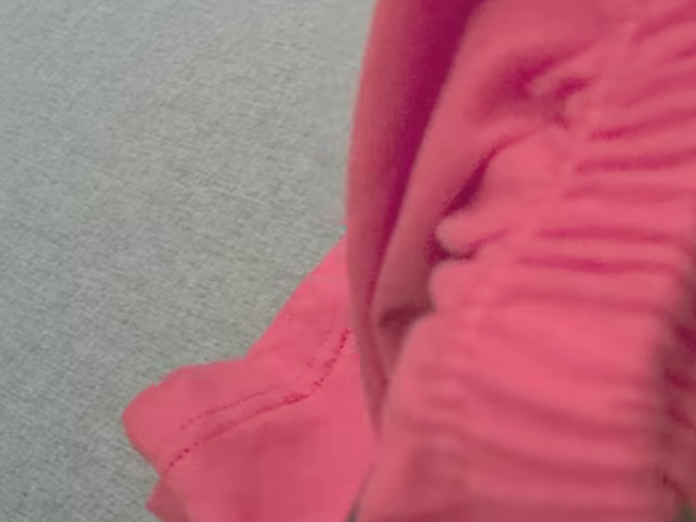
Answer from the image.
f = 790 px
The spot at (246, 50) is at a depth of thirty-three centimetres.
The spot at (330, 111) is at a depth of thirty centimetres.
The spot at (232, 13) is at a depth of thirty-five centimetres.
